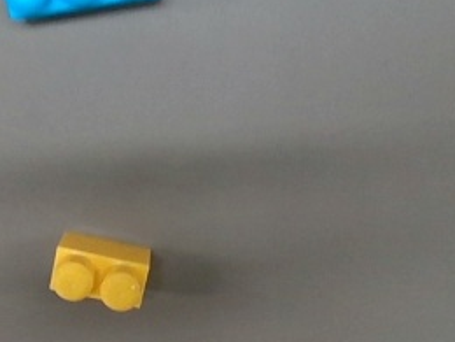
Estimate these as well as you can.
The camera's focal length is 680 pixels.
Determine the physical width of the yellow block.
Answer: 6.1 cm
What depth would a depth sensor at the camera report for the yellow block?
Answer: 45.0 cm
